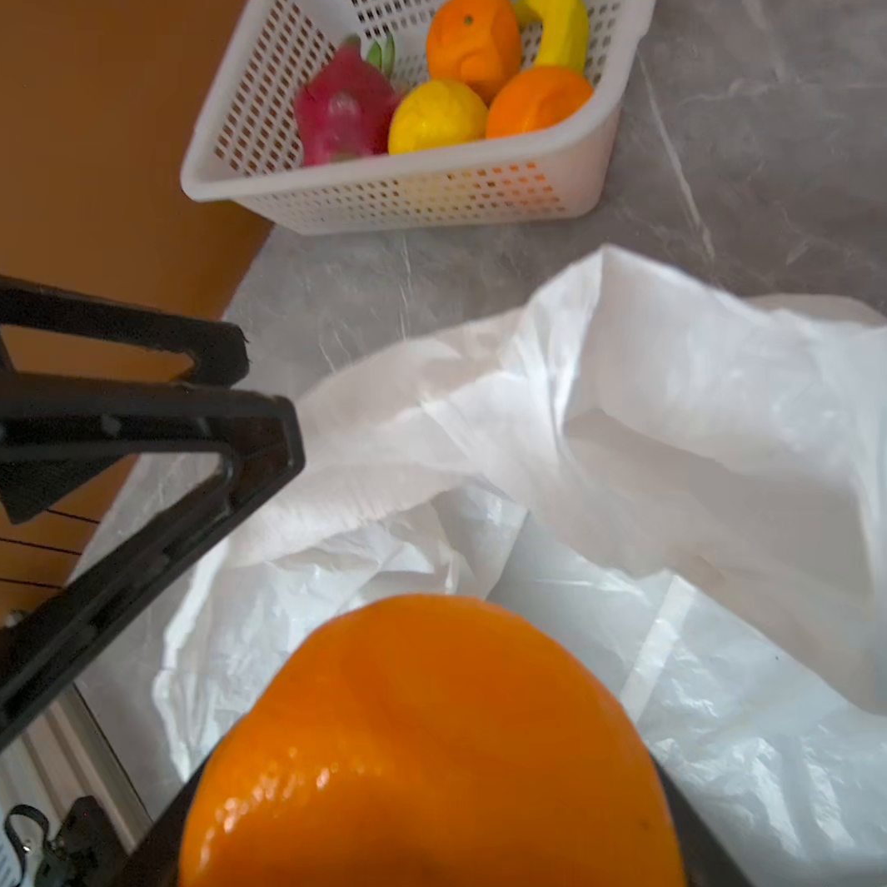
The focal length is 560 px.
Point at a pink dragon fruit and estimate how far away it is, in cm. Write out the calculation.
Position in the image: (342, 111)
Edge pixels: (293, 111), (395, 92)
Size in pixels = sqrt((395 - 293)^2 + (111 - 92)^2) = 104 px
Physical size ≈ 7.7 cm
Distance from the camera = focal length * physical size / size in pixels = 560 * 7.7 / 104 = 41.5 cm
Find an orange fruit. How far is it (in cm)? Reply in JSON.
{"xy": [430, 777], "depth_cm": 6.0}
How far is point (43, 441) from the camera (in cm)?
8.5
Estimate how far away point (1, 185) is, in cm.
43.2
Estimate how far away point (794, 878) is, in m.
0.063
